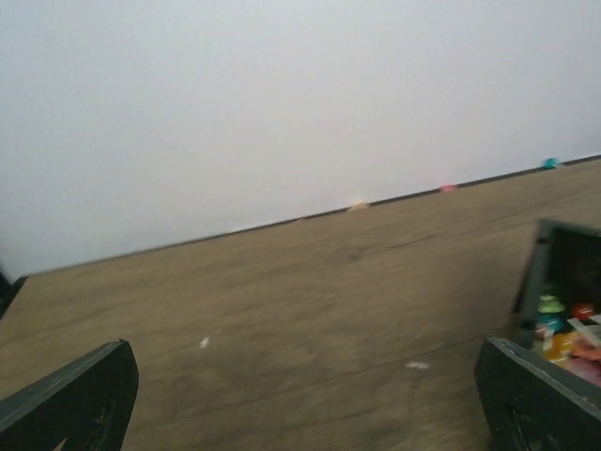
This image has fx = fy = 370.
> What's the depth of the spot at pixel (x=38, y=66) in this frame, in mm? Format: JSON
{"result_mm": 356}
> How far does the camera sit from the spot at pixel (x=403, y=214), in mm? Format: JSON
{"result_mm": 466}
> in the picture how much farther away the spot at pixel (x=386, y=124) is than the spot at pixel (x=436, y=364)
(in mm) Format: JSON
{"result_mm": 187}
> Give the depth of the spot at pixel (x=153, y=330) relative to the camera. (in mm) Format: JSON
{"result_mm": 349}
